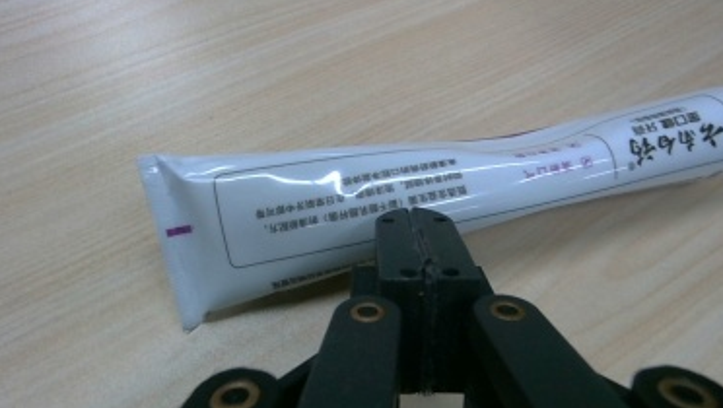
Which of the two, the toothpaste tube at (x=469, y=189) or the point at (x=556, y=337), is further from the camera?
The toothpaste tube at (x=469, y=189)
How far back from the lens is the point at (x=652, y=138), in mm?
118 mm
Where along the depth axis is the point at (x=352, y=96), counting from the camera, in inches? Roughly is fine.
6 in
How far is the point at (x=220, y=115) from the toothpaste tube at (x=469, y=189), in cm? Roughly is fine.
9 cm
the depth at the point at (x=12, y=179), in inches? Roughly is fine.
5 in
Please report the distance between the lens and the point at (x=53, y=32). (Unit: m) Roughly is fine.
0.17 m
